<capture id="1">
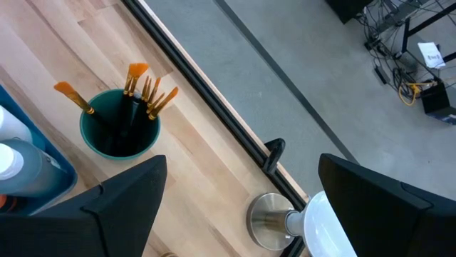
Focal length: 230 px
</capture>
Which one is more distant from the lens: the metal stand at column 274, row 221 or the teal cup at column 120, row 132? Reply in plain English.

The metal stand is further.

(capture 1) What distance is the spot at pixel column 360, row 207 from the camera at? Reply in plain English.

About 0.08 m from the camera.

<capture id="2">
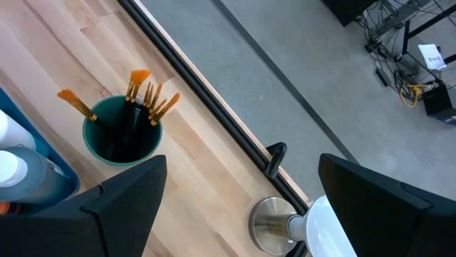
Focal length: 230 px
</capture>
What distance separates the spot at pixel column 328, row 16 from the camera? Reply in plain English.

About 2.32 m from the camera.

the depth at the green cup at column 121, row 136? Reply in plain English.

It's about 0.32 m away.

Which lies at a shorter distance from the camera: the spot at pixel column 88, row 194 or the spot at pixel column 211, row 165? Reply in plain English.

The spot at pixel column 88, row 194 is in front.

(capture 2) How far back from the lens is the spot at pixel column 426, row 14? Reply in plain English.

Roughly 2.69 m from the viewpoint.

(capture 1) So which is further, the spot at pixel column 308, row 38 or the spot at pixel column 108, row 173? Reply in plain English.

My answer is the spot at pixel column 308, row 38.

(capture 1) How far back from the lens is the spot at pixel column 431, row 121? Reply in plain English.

Its depth is about 2.45 m.

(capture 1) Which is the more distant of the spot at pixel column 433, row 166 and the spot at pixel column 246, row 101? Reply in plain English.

The spot at pixel column 433, row 166 is further away.

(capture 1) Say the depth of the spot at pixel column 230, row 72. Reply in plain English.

I'd estimate 1.60 m.

